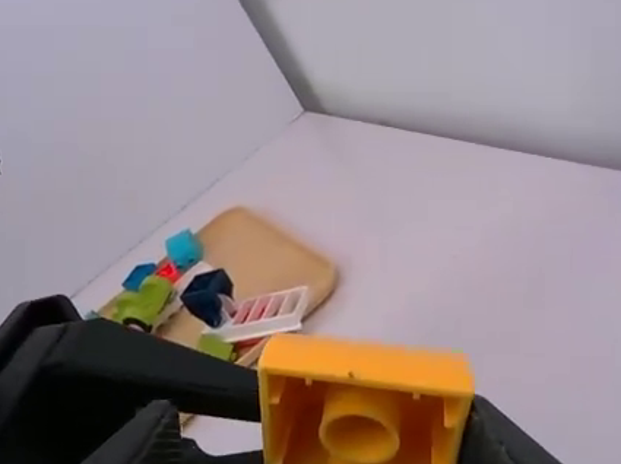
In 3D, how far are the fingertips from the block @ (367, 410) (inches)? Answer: 0.5 in
